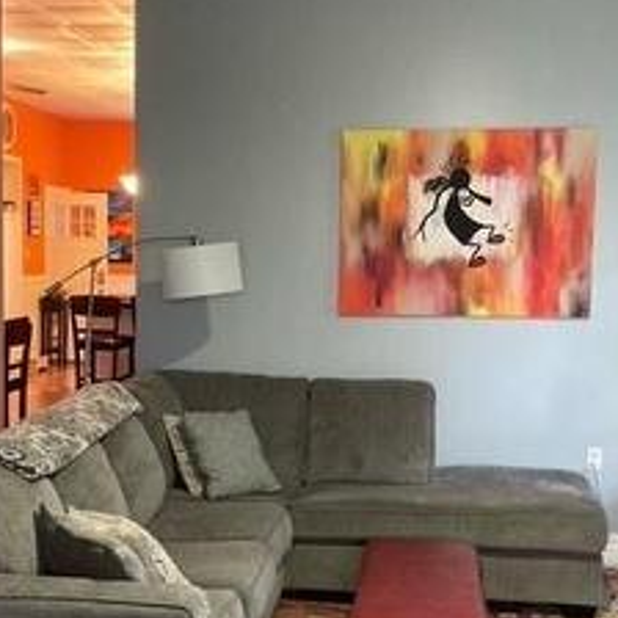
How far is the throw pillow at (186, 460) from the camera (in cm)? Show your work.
Edges: (170, 413), (196, 497)
Physical span ≈ 35.4 cm
Apparent span = sqrt((196 - 170)^2 + (497 - 413)^2) = 88 px
Focal length ≈ 1090 px
Depth = focal length * physical span / apparent span = 1090 * 35.4 / 88 = 438.5 cm
